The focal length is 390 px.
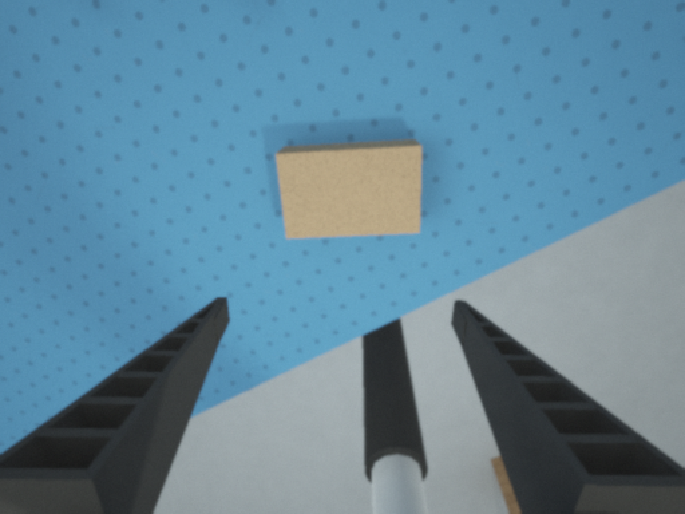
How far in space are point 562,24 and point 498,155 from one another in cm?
11.9

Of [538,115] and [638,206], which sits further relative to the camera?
[638,206]

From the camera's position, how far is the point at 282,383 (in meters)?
1.695

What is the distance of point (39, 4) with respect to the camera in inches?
13.81

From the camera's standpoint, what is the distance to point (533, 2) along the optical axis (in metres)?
0.337

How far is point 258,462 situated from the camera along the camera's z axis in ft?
6.240

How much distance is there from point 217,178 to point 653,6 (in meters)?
0.425

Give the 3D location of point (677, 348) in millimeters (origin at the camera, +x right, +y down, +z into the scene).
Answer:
(1328, 363, 1552)

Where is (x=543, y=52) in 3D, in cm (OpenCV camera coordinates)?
(18.1, -18.4, 35.2)

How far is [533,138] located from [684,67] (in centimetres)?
13.7

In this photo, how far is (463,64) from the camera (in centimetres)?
35.8

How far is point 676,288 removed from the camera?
1445 millimetres

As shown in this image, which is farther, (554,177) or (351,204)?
(554,177)

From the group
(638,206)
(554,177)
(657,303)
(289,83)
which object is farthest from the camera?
(657,303)

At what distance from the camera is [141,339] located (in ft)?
1.633

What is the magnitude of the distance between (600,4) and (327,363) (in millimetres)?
1493

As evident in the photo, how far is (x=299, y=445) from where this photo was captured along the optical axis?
1.844 meters

